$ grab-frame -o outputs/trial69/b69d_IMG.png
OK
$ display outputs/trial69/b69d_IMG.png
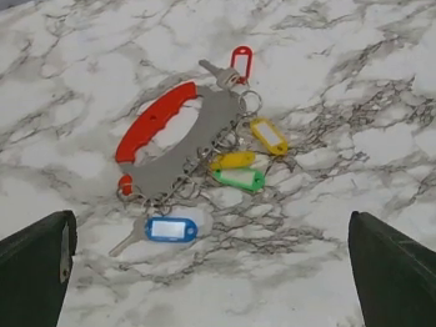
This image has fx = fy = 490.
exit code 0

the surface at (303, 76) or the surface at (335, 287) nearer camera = surface at (335, 287)
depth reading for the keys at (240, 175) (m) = 0.469
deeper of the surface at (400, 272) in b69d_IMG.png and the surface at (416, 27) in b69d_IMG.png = surface at (416, 27) in b69d_IMG.png
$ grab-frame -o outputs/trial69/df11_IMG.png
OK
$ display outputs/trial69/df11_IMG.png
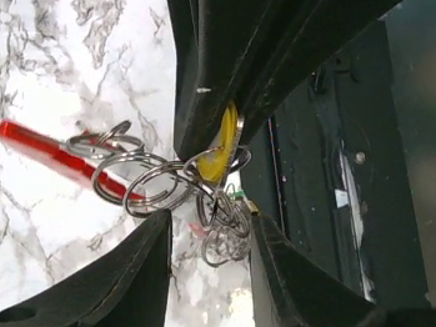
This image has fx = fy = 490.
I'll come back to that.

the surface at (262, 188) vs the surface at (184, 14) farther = surface at (262, 188)
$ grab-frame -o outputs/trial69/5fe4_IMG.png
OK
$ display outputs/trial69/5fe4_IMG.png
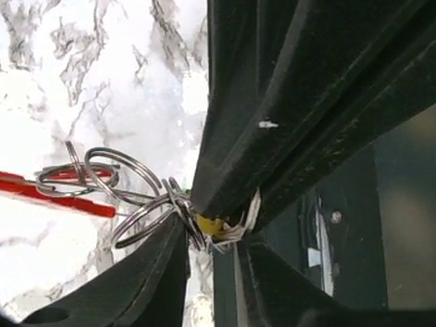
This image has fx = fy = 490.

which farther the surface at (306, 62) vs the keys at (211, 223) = keys at (211, 223)
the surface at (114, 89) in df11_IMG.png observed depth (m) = 0.417
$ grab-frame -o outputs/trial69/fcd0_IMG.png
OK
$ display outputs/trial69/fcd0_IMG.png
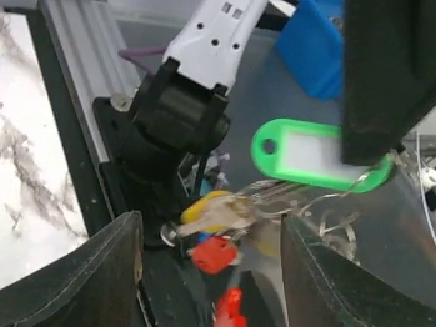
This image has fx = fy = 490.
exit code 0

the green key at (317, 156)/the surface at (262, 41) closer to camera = green key at (317, 156)
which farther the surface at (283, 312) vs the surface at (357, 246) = surface at (357, 246)
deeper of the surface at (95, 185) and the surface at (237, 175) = surface at (237, 175)
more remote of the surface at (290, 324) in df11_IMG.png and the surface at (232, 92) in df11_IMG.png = surface at (232, 92) in df11_IMG.png
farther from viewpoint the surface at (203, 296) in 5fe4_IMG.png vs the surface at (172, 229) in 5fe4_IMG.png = surface at (203, 296) in 5fe4_IMG.png
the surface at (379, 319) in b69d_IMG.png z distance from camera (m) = 0.120
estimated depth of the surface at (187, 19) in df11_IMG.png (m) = 0.131
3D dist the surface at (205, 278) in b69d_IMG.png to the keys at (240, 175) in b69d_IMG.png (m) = 0.103
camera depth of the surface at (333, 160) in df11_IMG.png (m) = 0.443
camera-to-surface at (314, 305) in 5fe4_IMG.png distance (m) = 0.082
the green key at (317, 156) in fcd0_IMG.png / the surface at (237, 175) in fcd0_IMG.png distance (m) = 0.434
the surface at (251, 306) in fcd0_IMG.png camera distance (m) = 0.490
